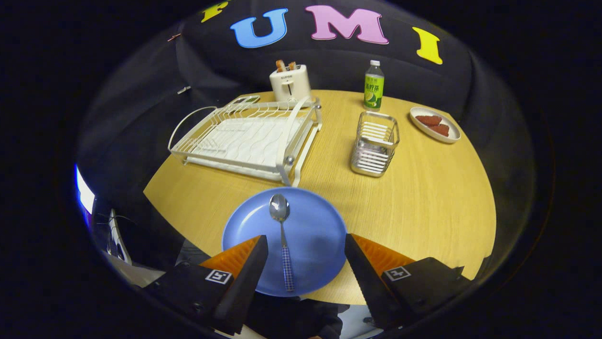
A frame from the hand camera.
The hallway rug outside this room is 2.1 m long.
[request] Say how much deeper the small oval dish @ (435, 124) sits than the metal spoon @ (282, 232).
[reply] Around 5.4 inches deeper.
[request] I'd like the distance from the camera to the green bottle @ (373, 86).
[reply] 15.1 inches or so.
[request] i need the depth for the blue plate @ (312, 227)
[reply] I'd estimate 8.6 inches.
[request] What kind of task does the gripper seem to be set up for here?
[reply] handling or tidying dishes
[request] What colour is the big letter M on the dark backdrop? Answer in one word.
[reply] pink
[request] Is the table @ (427, 199) nearer the camera than the white toaster @ (290, 83) is? Write 1 for yes and 0 for no.
[reply] 1
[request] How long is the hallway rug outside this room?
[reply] 2.1 m
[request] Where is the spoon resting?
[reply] The spoon is on the blue plate.
